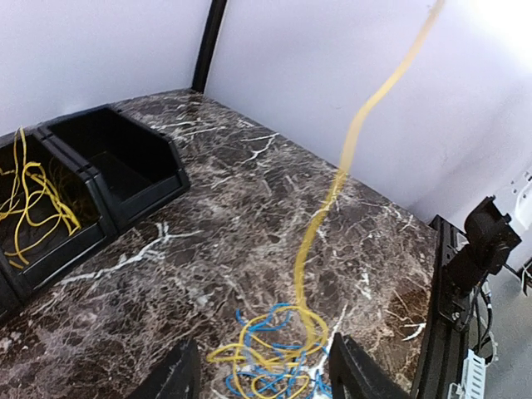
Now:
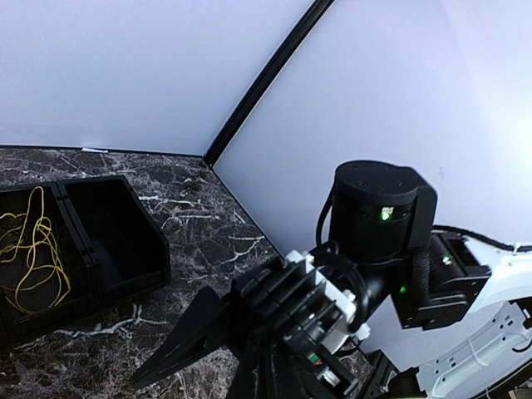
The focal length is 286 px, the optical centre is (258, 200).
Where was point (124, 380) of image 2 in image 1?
[168, 307]
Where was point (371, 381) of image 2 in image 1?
[441, 245]
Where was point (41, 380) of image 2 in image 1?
[69, 339]
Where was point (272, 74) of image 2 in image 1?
out of view
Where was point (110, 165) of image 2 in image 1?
hidden
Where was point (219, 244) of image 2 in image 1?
[234, 148]
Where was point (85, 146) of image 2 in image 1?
[66, 113]
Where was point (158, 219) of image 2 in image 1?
hidden
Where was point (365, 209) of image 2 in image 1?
moved
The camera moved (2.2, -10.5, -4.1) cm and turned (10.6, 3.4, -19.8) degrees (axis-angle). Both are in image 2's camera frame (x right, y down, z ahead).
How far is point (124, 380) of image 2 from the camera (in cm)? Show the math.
In image 1: (168, 307)
Lens distortion: too large to triangulate
Estimated depth ≈ 26.5 cm
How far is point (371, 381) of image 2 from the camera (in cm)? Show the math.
In image 1: (441, 245)
Lens distortion: too large to triangulate
Estimated depth ≈ 49.1 cm
